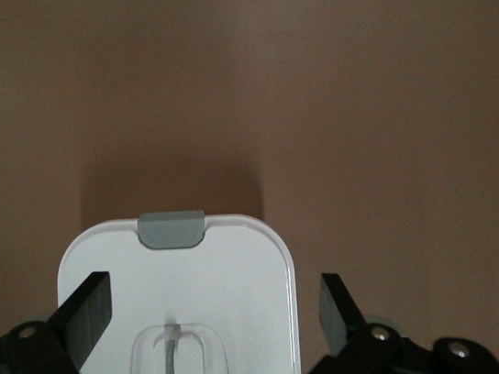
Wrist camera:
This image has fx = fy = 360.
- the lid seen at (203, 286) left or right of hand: left
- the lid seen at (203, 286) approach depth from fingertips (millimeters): 176
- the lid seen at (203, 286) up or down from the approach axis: down
